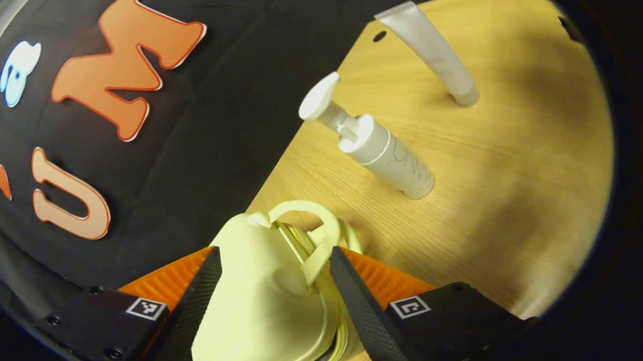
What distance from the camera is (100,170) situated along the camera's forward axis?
0.39 meters

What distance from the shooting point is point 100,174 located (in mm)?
389

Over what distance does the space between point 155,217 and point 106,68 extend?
0.50 m

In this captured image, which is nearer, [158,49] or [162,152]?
[158,49]

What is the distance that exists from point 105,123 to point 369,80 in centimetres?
67.3

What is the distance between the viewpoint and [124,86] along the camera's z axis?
0.34 meters

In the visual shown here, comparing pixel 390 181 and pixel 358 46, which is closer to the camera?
pixel 390 181

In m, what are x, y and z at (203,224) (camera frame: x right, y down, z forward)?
(-0.346, 0.159, 0.603)

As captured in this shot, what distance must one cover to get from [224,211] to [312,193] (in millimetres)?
321

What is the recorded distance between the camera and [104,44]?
0.25 m

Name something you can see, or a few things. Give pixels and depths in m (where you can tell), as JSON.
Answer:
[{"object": "small cream suitcase", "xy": [267, 317]}, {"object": "white tube", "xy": [430, 52], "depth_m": 0.201}, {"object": "white pump bottle", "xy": [380, 144], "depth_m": 0.205}, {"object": "wooden counter", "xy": [501, 183]}]

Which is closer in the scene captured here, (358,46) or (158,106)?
(158,106)

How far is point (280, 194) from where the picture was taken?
56.4 cm

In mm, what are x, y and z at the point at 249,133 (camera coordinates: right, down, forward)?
(-196, -147, 583)

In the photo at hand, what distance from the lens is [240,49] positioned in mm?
462

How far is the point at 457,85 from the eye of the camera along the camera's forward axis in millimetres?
230

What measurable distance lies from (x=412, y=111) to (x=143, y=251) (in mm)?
843

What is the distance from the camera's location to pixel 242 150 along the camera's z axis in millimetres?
594
